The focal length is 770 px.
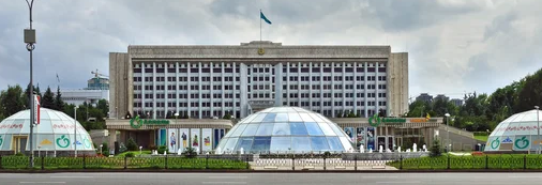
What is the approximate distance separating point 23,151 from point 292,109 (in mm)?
21188

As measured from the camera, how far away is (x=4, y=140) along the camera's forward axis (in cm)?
5875

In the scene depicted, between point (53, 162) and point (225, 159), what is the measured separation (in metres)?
9.76

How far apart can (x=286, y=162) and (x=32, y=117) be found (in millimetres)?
15047

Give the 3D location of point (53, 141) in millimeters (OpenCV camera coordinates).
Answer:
(-17133, 3874, 60051)

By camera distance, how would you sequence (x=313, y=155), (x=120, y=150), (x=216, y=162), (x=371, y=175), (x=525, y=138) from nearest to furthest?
(x=371, y=175)
(x=216, y=162)
(x=313, y=155)
(x=525, y=138)
(x=120, y=150)

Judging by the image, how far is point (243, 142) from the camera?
55635mm

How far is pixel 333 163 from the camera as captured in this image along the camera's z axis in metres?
43.9

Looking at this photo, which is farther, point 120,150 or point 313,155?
point 120,150

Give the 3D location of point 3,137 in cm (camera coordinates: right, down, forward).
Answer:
(-2060, 347, 5884)

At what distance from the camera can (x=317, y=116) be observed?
60.3 m

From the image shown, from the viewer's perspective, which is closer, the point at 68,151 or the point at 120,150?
the point at 68,151

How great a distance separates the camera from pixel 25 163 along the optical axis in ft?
128

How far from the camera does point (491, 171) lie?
37.8m

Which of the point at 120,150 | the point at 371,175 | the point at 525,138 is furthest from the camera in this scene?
the point at 120,150

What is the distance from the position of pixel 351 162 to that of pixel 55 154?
2465cm

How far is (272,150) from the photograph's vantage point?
53.7 metres

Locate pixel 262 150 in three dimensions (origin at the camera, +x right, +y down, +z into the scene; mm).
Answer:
(-565, 4066, 53908)

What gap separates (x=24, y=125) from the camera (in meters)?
59.6

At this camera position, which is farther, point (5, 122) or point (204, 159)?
point (5, 122)

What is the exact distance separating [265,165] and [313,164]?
2.71m

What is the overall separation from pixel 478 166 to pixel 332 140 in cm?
1804

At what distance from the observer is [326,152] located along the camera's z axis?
176 feet
